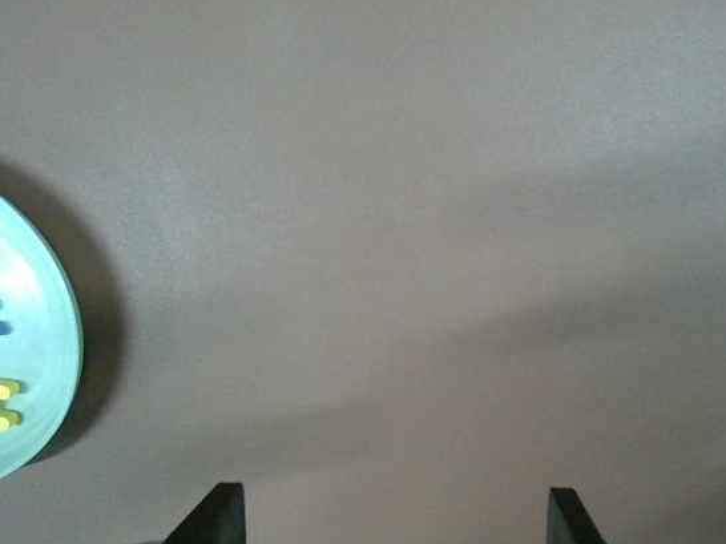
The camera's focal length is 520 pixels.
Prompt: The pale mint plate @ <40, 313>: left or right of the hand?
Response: left

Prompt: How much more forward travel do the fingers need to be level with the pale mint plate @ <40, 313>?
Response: 0.141m

